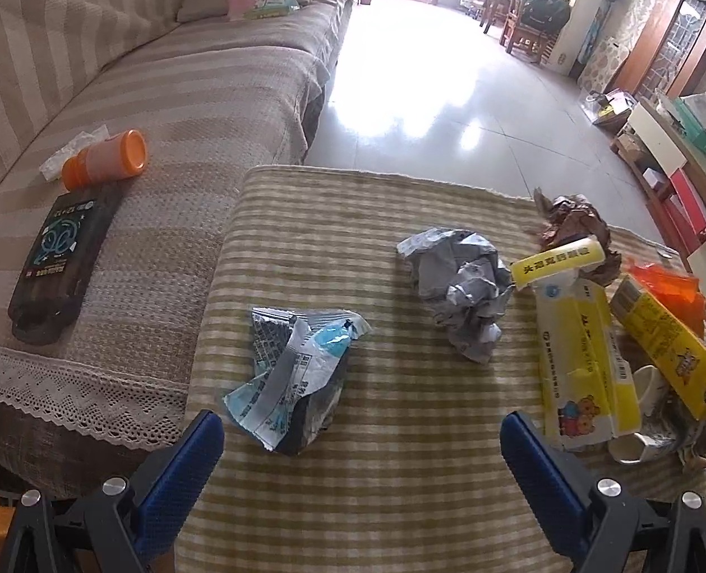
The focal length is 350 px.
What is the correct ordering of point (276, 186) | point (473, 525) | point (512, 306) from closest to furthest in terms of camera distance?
point (473, 525) → point (512, 306) → point (276, 186)

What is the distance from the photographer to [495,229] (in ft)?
0.89

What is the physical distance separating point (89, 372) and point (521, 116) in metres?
1.78

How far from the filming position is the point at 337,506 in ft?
0.50

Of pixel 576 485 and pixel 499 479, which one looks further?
pixel 499 479

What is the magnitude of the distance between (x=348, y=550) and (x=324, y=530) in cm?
1.7

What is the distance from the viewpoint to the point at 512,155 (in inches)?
45.21

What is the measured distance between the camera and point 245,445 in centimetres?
16.6

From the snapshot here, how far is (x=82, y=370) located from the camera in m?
0.22

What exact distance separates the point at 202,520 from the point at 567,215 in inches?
12.83

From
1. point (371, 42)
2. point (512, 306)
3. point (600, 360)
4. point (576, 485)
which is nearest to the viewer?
point (576, 485)

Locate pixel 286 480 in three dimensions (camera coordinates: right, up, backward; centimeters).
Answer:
(-3.6, -10.1, -15.9)

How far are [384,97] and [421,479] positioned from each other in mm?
1415

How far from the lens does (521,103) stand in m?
1.47

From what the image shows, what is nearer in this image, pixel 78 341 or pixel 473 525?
pixel 473 525

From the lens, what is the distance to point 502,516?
6.05 inches

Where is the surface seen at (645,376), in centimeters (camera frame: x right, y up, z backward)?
(21.0, -5.8, -17.4)

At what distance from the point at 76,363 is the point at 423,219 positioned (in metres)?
0.32

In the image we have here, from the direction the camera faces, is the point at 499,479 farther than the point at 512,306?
No

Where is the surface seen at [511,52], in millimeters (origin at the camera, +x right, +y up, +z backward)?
(1244, 1941, -2098)

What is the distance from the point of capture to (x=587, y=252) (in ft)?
0.67

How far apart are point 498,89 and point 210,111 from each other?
168.4 centimetres

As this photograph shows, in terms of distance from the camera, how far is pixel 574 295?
0.661ft
